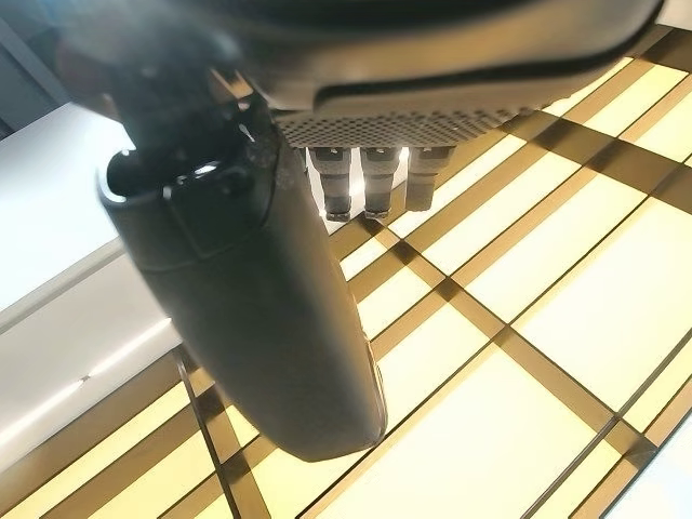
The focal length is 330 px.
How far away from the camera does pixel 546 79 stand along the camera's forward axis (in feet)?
0.151

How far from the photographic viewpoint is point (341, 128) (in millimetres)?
65

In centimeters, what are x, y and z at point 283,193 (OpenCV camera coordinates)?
(-1.0, -1.2, 5.2)

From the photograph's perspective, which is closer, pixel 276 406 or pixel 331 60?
pixel 331 60

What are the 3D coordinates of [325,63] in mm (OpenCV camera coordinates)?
(-2, -28, 44)

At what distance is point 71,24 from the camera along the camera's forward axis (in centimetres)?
3.6

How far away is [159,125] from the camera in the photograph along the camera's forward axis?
0.045 meters

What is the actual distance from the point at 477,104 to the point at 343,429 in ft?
0.240

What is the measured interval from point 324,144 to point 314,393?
0.056 meters

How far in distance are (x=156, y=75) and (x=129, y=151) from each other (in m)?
0.012

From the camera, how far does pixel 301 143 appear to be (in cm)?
7.5

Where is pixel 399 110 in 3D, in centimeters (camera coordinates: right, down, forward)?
(1.0, -2.7, 5.6)

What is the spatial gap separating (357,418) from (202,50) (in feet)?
0.251

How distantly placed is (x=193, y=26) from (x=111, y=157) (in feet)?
0.071

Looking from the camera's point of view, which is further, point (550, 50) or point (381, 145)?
point (381, 145)

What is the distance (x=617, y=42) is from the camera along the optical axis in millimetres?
41

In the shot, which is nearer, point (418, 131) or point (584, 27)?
point (584, 27)

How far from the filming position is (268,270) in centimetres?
5.4

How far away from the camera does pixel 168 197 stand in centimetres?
4.6

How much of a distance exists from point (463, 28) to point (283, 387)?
0.214 feet

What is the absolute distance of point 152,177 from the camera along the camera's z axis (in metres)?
0.046
